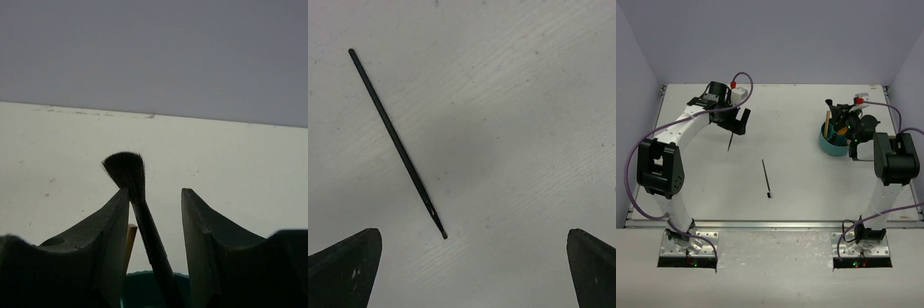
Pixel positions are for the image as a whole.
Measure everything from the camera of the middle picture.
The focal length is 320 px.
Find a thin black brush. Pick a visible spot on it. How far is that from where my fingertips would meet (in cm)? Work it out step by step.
Where the fingertips would meet: at (473, 234), depth ≈ 14.9 cm
Thin black brush: at (398, 142), depth ≈ 25.0 cm
Ahead = object depth − fingertip depth = 25.0 − 14.9 = 10.1 cm
Right of the fingertips ≈ -6.3 cm
Down from the fingertips ≈ -6.1 cm
Straight-line distance = √(ahead² + right² + down²) = √(10.1² + (-6.3)² + (-6.1)²) = 13.4 cm
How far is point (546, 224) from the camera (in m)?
0.279
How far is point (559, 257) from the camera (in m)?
0.288
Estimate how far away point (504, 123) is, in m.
0.254
